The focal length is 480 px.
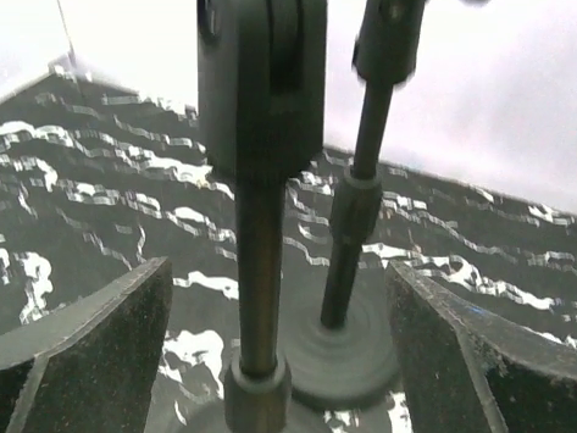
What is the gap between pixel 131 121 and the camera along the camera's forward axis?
0.512m

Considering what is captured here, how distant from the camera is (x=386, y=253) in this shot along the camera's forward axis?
39.6 cm

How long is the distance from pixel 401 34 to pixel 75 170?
370mm

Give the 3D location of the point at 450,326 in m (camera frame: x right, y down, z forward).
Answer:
(0.033, 0.022, 0.096)

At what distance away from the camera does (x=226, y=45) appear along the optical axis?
0.073 meters

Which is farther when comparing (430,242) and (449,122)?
(449,122)

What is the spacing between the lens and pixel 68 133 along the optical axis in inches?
19.27

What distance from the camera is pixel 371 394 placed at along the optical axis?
0.972 feet

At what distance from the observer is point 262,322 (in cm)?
13.4

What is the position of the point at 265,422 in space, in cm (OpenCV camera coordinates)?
(-0.8, 7.2, 16.7)

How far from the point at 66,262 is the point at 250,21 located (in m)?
0.350

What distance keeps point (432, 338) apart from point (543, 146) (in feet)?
1.316

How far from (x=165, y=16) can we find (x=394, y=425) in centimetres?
45.5

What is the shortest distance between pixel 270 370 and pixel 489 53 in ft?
1.190

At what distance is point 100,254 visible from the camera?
0.378 metres

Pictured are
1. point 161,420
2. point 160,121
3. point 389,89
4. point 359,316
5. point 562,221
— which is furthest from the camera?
point 160,121

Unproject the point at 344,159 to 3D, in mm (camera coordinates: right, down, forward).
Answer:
(56, -58, 483)

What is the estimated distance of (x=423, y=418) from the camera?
0.115 metres

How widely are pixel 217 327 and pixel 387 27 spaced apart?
0.238 metres

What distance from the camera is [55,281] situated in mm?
358

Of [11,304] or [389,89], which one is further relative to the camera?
[11,304]

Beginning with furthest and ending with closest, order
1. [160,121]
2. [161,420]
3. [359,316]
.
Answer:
[160,121] > [359,316] > [161,420]

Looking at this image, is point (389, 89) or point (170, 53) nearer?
point (389, 89)
